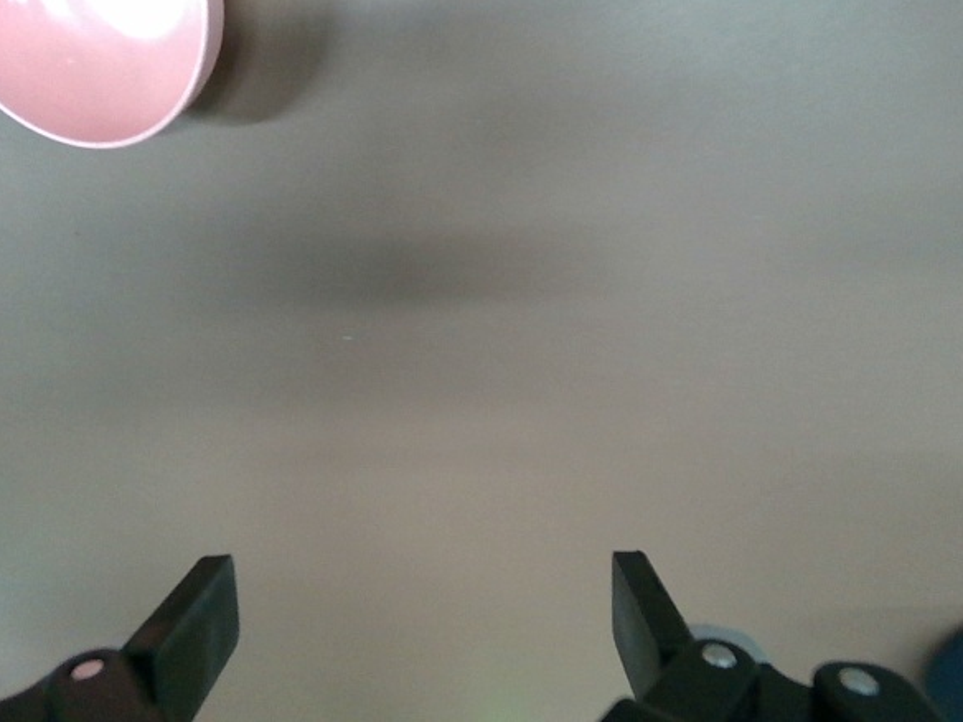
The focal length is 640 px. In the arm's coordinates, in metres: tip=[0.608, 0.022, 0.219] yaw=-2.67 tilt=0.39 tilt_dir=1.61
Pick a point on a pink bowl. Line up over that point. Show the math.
Pink bowl: pixel (79, 22)
Spot straight below the gripper: (511, 257)
Offset right in the picture ≈ -0.218 m
Offset up in the picture ≈ 0.123 m
Picture right, in the arm's axes = (cos(yaw), sin(yaw)) = (cos(-2.67), sin(-2.67)) = (-0.891, -0.454)
Picture up, in the arm's axes = (-sin(yaw), cos(yaw)) = (0.454, -0.891)
Move = offset right × picture right + offset up × picture up = -0.218 × (-0.891, -0.454) + 0.123 × (0.454, -0.891) = (0.250, -0.011) m
Target = tip + move = (0.608, 0.022) + (0.250, -0.011) = (0.858, 0.011) m
Length of the move = √(0.250² + (-0.011)²) = 0.250 m
Lined up already (within 0.02 m)? 0.250 ≥ 0.02, so no
